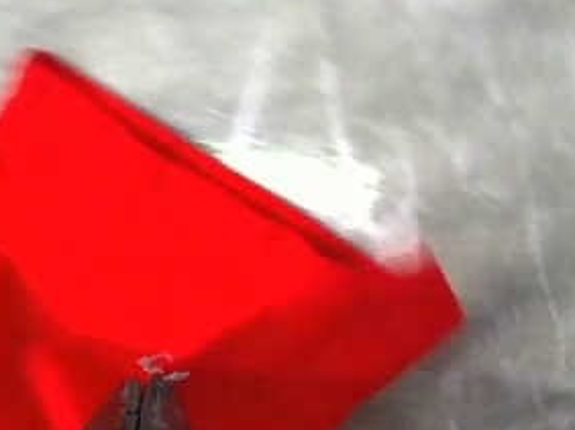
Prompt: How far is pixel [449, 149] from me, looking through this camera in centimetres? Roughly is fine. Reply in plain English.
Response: Along the camera's viewing axis, pixel [449, 149] is 17 cm out.

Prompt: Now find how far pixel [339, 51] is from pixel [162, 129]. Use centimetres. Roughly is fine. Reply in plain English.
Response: In the real scene, pixel [162, 129] and pixel [339, 51] are separated by 5 cm, point to point.

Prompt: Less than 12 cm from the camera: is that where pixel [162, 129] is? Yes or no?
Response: No.

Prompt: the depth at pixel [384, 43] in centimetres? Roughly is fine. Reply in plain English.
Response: In camera coordinates, pixel [384, 43] has a depth of 17 cm.

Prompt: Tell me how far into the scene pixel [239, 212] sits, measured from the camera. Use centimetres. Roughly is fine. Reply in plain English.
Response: Seen from the camera, pixel [239, 212] lies at a depth of 18 cm.

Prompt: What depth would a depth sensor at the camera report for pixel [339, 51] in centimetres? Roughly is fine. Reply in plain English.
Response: Along the camera's viewing axis, pixel [339, 51] is 18 cm out.

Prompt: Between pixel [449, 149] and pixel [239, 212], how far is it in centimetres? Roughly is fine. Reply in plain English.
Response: Measured in 3D, the distance from pixel [239, 212] to pixel [449, 149] is 5 cm.

